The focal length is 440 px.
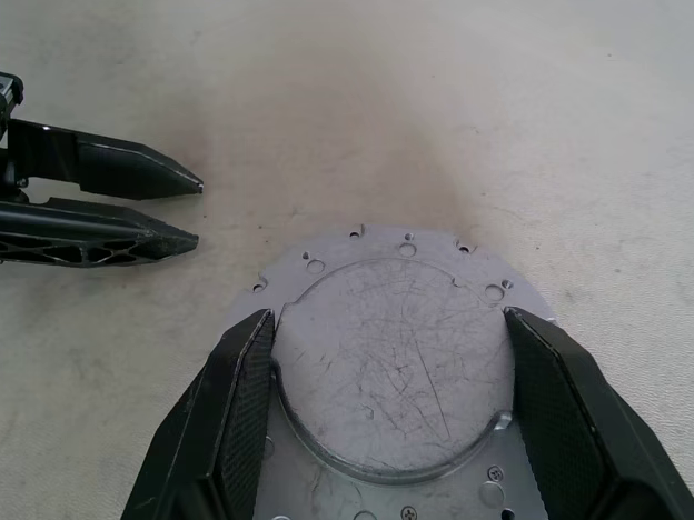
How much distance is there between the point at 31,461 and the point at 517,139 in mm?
219

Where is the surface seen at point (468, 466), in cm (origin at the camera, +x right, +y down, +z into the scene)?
(2.4, 4.1, 8.8)

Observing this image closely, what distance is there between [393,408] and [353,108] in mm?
174

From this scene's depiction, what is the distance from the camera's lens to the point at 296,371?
3.85 inches

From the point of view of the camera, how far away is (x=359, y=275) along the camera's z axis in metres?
0.112

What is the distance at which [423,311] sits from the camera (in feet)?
0.345

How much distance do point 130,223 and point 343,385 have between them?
0.101 meters

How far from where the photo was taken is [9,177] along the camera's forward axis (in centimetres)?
16.1

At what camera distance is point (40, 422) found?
0.141 meters

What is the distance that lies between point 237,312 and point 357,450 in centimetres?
4.5

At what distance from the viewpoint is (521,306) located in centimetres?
10.9

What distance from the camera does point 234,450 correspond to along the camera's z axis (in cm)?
7.0

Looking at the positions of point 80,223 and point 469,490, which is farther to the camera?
point 80,223

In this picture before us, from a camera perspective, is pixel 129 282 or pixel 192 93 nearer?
pixel 129 282

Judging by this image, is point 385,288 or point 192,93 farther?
point 192,93

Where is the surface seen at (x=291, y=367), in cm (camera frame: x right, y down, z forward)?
(-1.2, 2.4, 9.9)

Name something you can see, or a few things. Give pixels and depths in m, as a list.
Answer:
- flat scratched lid plate (393, 339): 0.101 m

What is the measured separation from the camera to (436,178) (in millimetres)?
189
